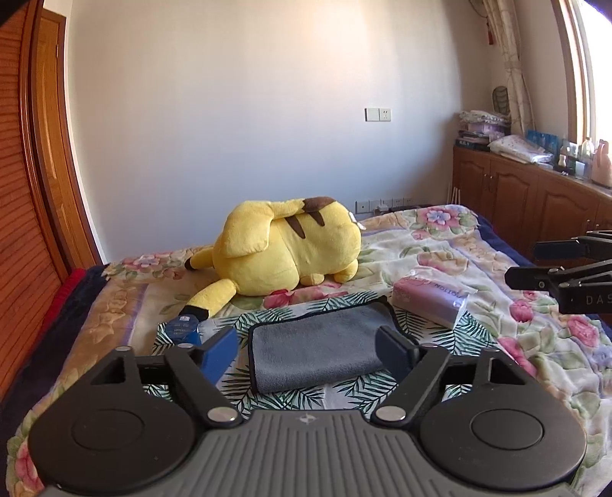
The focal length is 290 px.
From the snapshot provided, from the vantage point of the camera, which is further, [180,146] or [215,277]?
[180,146]

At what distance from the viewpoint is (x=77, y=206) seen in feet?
4.23

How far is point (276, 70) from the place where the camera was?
4.309ft

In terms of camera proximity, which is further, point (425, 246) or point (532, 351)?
point (425, 246)

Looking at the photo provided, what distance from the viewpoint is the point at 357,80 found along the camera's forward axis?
140.8 cm

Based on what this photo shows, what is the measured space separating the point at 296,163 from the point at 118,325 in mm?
1324

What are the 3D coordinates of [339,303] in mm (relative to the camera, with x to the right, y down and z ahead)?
(69, 86, 628)

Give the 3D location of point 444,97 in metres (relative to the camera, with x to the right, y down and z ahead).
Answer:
(0.905, -1.122, 1.505)

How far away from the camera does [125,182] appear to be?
142.5 cm

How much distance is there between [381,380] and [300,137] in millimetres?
1447

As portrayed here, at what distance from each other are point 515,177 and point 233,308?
1.52 m

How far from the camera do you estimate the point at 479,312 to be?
574mm

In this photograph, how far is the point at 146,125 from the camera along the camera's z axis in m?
1.30

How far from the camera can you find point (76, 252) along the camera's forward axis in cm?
127.9

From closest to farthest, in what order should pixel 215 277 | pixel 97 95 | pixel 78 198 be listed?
1. pixel 215 277
2. pixel 97 95
3. pixel 78 198

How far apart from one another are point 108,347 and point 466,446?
26.80 inches

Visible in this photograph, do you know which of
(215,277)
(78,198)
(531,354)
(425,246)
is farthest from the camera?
(78,198)

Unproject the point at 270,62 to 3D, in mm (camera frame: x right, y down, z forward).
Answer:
(-213, -1128, 1284)

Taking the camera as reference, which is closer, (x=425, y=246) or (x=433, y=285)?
(x=433, y=285)

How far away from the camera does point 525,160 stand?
3.654 feet

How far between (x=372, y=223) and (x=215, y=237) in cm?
108.3

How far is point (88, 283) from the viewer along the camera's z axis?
2.225 ft

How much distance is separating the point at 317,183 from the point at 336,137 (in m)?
0.30
